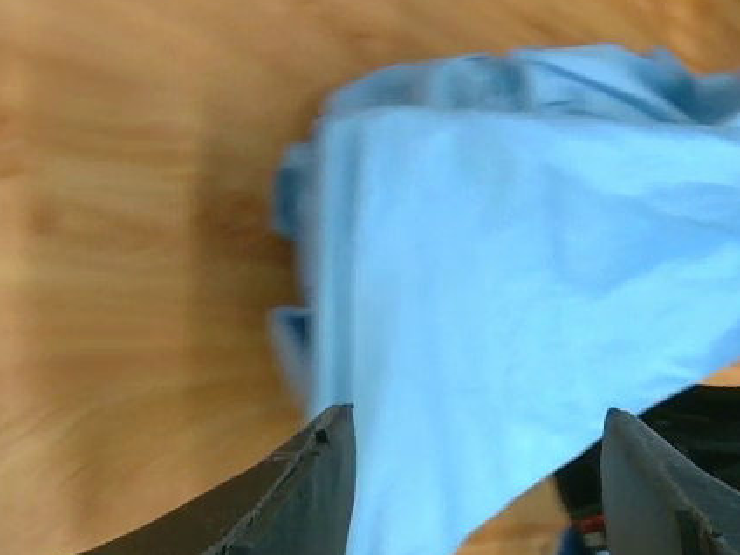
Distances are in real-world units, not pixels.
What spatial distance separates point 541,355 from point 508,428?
28 mm

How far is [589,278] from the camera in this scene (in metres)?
0.258

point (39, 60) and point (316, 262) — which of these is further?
point (39, 60)

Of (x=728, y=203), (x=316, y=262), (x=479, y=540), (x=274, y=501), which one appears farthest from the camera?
(x=479, y=540)

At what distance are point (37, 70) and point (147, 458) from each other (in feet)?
0.457

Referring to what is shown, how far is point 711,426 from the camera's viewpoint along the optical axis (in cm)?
30.2

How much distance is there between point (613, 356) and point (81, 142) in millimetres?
205

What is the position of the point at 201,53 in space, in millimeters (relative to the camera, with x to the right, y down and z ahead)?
(-65, -88, 319)

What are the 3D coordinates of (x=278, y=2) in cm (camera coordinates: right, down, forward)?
(-3.8, -11.9, 34.6)

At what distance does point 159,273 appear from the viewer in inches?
11.78

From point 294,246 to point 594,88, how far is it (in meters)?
0.139

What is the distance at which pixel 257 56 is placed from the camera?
13.26 inches

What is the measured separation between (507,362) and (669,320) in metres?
0.079

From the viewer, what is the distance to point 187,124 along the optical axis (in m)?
0.312

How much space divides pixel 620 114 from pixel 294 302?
0.507ft

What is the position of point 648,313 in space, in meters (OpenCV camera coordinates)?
(0.105, 0.013, 0.274)

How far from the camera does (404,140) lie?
21.5 cm

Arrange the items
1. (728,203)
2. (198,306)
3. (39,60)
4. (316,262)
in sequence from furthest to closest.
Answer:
(198,306), (39,60), (728,203), (316,262)

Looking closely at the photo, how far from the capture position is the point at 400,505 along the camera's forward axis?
0.221 m

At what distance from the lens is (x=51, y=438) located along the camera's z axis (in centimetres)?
26.8

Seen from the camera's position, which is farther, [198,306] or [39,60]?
[198,306]

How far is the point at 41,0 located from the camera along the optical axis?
0.281m
